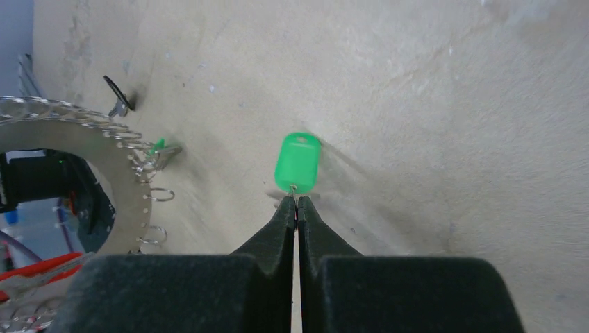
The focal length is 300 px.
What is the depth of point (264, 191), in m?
0.214
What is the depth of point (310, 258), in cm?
7.5
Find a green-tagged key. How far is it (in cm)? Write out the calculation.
Position in the image: (297, 166)
Edge pixels: (278, 160), (317, 166)
Size in the image = √((317 - 278)² + (166 - 160)²) = 39 px
True size ≈ 2.3 cm
Distance = focal length × true size / size in the image = 300 × 2.3 / 39 = 17.7 cm
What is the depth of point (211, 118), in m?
0.240
